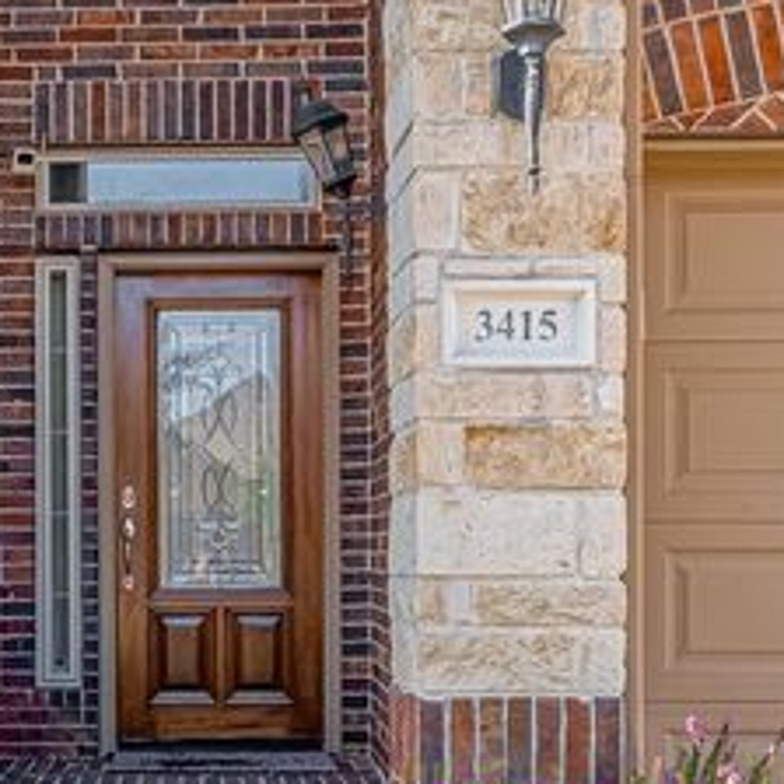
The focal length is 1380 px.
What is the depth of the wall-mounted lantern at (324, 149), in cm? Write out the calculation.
Edges: (299, 90), (354, 186)
Physical size ~ 37.2 cm
Size in the image = sqrt((354 - 299)**2 + (186 - 90)**2) = 111 px
Depth = focal length * physical size / size in the image = 1380 * 37.2 / 111 = 462.5 cm
